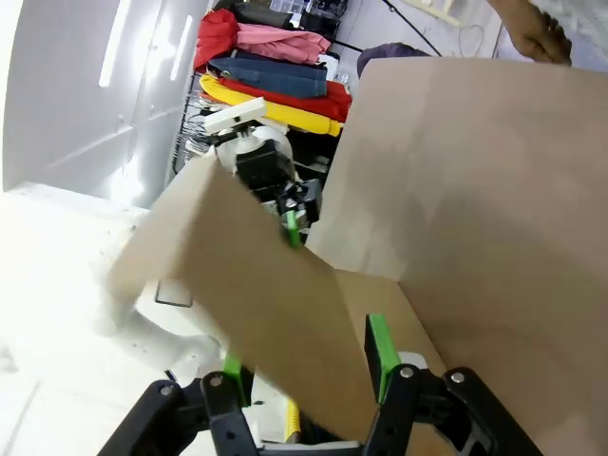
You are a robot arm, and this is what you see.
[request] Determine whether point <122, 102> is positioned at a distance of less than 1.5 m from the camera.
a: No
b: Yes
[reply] a: No
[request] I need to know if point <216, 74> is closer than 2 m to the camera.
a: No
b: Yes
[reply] b: Yes
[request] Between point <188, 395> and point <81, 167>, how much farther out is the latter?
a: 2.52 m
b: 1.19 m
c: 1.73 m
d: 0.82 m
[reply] a: 2.52 m
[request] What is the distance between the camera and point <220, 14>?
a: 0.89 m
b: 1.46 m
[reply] b: 1.46 m
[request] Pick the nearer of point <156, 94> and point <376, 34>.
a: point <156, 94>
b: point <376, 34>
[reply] b: point <376, 34>
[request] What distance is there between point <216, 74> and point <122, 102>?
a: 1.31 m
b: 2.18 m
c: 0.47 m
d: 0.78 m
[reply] b: 2.18 m
